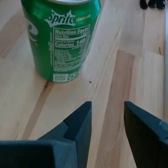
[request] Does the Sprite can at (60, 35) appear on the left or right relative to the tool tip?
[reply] Left for the Sprite can at (60, 35).
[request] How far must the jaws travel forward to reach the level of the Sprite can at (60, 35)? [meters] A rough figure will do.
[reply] I'd say 0.03 meters.
